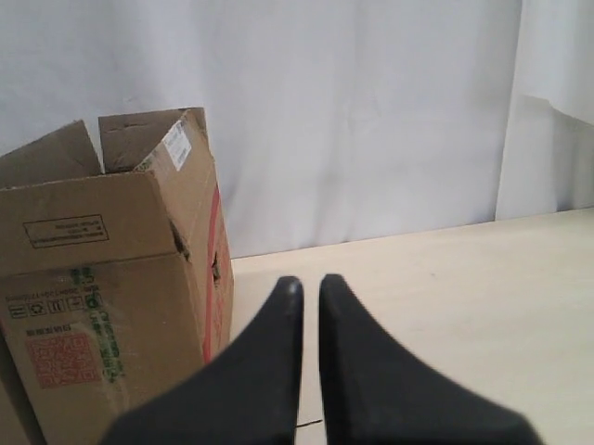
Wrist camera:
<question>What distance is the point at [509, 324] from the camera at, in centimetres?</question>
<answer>47.9 cm.</answer>
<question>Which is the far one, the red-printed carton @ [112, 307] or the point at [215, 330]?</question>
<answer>The point at [215, 330].</answer>
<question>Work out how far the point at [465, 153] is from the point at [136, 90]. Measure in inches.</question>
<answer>18.1 in.</answer>
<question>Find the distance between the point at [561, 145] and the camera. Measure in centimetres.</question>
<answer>67.8 cm.</answer>
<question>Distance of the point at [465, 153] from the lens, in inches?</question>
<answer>26.3 in.</answer>
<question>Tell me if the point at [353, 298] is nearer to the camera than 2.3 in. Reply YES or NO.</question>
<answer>NO.</answer>
